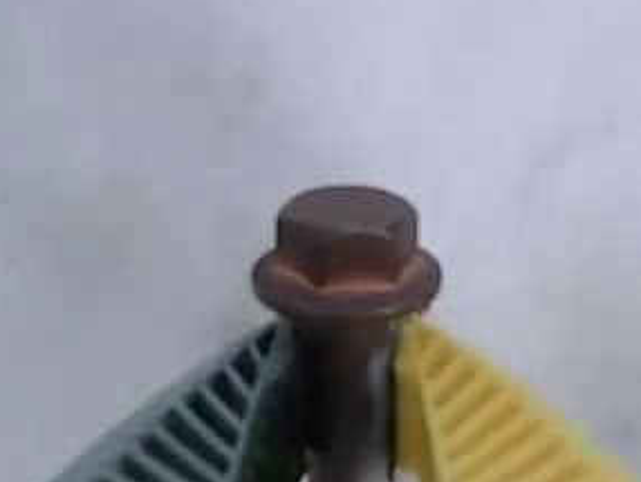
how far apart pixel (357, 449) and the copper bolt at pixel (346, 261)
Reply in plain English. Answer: From pixel (357, 449) to the copper bolt at pixel (346, 261) it is 0.9 inches.
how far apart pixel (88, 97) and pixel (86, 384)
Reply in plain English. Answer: From pixel (88, 97) to pixel (86, 384) it is 1.6 inches.
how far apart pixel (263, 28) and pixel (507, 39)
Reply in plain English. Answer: From pixel (263, 28) to pixel (507, 39) it is 1.5 inches.
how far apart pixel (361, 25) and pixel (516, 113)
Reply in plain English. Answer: From pixel (361, 25) to pixel (516, 113) it is 1.1 inches.
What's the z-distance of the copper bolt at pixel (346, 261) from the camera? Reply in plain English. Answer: The estimated depth of the copper bolt at pixel (346, 261) from the camera is 4.3 inches.
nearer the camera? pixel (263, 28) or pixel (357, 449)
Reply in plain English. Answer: Between pixel (263, 28) and pixel (357, 449), the one closer to the camera is pixel (357, 449).
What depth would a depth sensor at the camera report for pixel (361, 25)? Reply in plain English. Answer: Along the camera's viewing axis, pixel (361, 25) is 6.0 inches out.
